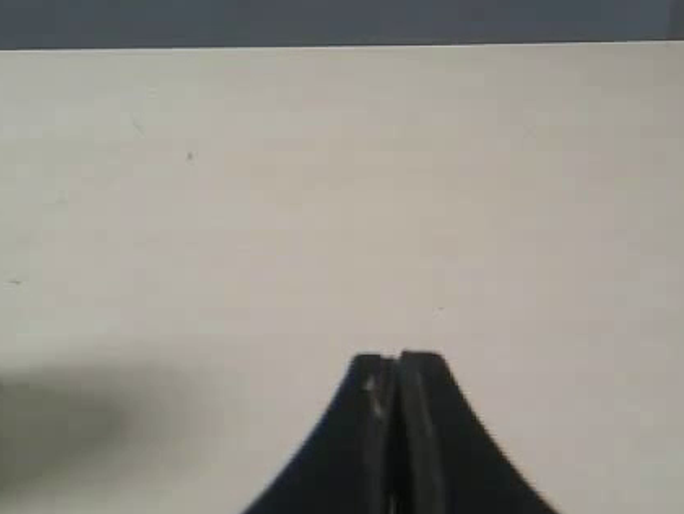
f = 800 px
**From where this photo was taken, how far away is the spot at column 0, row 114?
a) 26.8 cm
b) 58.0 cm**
b

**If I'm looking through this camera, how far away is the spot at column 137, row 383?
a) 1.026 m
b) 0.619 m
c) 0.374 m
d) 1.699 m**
c

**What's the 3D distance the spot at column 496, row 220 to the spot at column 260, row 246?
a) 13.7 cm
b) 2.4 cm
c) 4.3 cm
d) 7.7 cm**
a

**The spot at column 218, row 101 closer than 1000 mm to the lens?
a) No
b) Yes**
b

